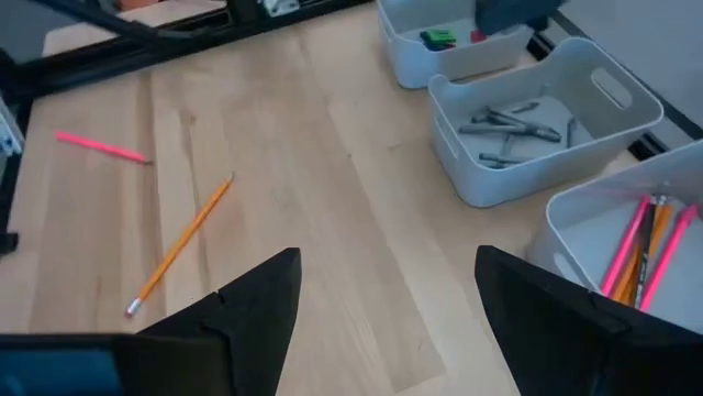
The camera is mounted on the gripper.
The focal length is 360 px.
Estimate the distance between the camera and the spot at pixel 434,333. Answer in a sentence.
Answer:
Along the camera's viewing axis, the spot at pixel 434,333 is 12.7 in out.
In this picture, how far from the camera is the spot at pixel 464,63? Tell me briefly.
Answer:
The depth of the spot at pixel 464,63 is 18.1 in.
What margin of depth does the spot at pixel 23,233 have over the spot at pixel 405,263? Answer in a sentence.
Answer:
The depth gap between the spot at pixel 405,263 and the farther spot at pixel 23,233 is 2.3 in.
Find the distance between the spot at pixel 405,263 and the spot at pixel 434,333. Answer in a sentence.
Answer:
The 3D distance between the spot at pixel 405,263 and the spot at pixel 434,333 comes to 2.8 in.
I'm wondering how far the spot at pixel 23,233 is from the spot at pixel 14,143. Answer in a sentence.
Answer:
The Euclidean distance from the spot at pixel 14,143 to the spot at pixel 23,233 measures 6.2 in.
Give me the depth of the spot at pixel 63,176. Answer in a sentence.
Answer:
The picture puts the spot at pixel 63,176 at a depth of 18.1 in.
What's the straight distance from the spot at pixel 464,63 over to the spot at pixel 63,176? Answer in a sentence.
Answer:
The distance from the spot at pixel 464,63 to the spot at pixel 63,176 is 21.4 in.
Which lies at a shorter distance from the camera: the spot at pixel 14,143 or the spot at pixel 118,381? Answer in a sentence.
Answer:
Checking the spot at pixel 14,143 against the spot at pixel 118,381, the one with less depth is the spot at pixel 118,381.
